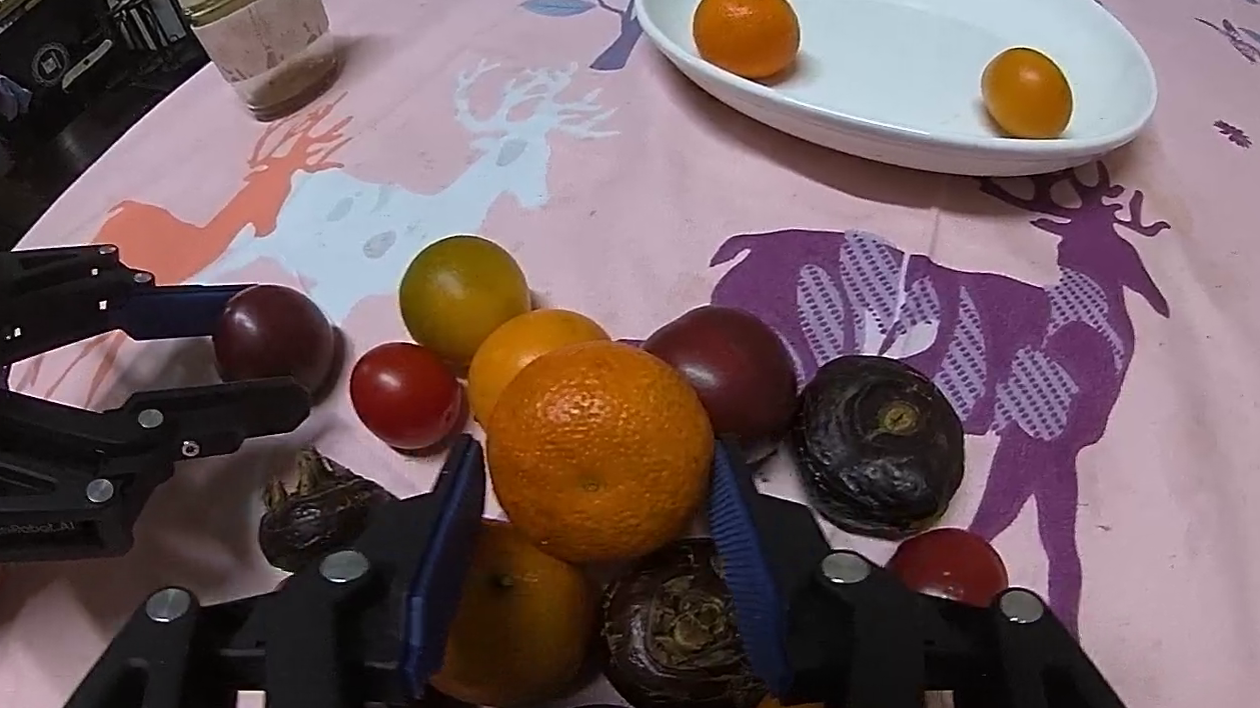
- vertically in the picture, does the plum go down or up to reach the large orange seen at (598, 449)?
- Down.
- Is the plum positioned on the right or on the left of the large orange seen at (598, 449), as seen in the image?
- Left.
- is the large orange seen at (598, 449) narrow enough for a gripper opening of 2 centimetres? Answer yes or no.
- No.
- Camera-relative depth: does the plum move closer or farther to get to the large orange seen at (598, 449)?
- Closer.
